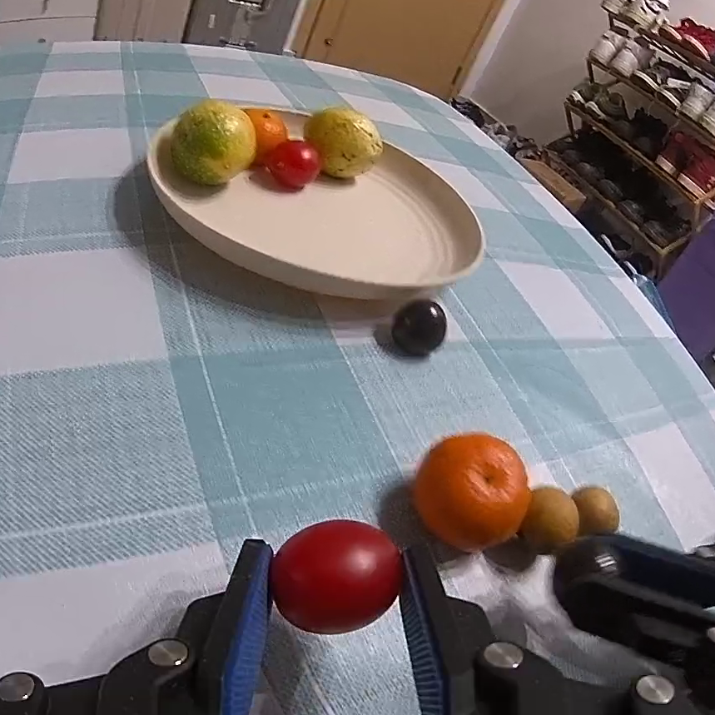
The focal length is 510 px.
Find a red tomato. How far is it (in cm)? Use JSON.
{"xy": [338, 573], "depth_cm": 10.9}
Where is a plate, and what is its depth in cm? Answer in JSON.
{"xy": [393, 230], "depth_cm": 28.9}
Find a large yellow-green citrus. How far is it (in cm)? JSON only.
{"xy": [213, 145], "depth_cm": 22.6}
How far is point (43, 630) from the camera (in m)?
0.116
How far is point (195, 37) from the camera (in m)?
1.256
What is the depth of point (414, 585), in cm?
10.6
